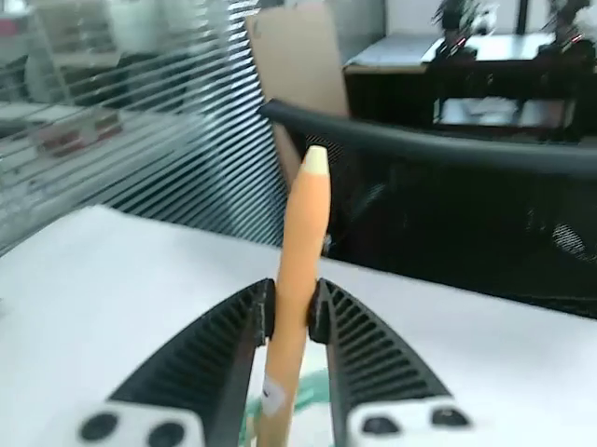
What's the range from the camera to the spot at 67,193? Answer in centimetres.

About 74.5 centimetres from the camera.

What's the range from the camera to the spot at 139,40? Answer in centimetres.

About 81.1 centimetres from the camera.

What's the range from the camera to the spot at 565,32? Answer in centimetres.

About 93.1 centimetres from the camera.

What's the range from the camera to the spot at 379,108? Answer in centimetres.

About 127.6 centimetres from the camera.

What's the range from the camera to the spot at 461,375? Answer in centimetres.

About 37.6 centimetres from the camera.

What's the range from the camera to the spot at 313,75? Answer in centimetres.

About 115.6 centimetres from the camera.

